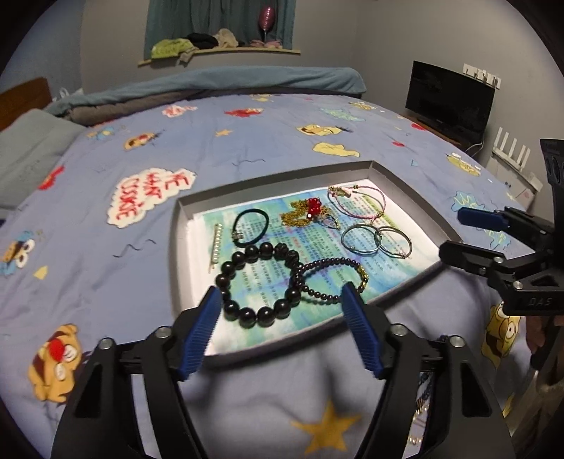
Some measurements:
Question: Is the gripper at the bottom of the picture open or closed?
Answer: It is open, with a wide gap between its two fingers.

Question: Which is further off, the tray at <177, 247> or the surface at <449, 134>?
Answer: Depth comparison of the tray at <177, 247> and the surface at <449, 134>: the farther is the surface at <449, 134>.

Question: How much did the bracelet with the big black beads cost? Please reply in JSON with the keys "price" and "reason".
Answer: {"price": null, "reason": "The photo shows no price, so I can't tell what it cost."}

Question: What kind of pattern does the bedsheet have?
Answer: It has colourful cartoon-style figures, stars and some red lettering on a greyish-blue background.

